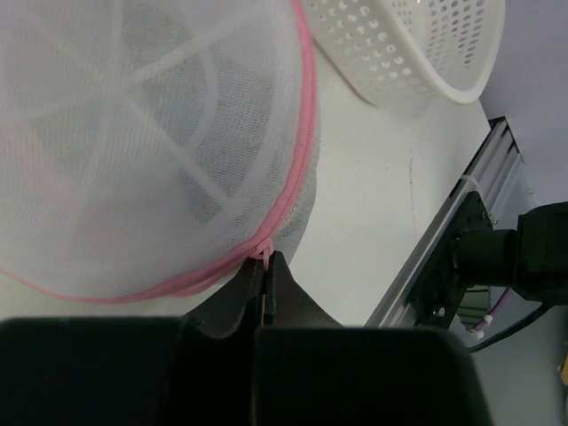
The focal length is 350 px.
**Question:** Looking at this photo, what's the depth of pixel x=75, y=272? Reply in plain English.
**Answer:** In camera coordinates, pixel x=75, y=272 has a depth of 132 mm.

**Question:** What distance separates pixel x=218, y=99 from the camera? Reply in plain English.
**Answer:** Looking through the camera, pixel x=218, y=99 is about 117 mm away.

**Question:** Which has the larger depth value, pixel x=505, y=283 or pixel x=523, y=128? Reply in plain English.
**Answer:** For pixel x=505, y=283 versus pixel x=523, y=128, the deeper object is pixel x=523, y=128.

**Question:** Say the depth of pixel x=344, y=165. Reply in plain English.
**Answer:** The z-distance from the camera to pixel x=344, y=165 is 321 mm.

**Question:** Can you tell how far pixel x=208, y=200 is from the camera? Reply in plain English.
**Answer:** From the lens, pixel x=208, y=200 is about 124 mm away.

**Question:** Determine whether pixel x=170, y=201 is located at a distance greater than 54 mm from the camera.
**Answer:** Yes

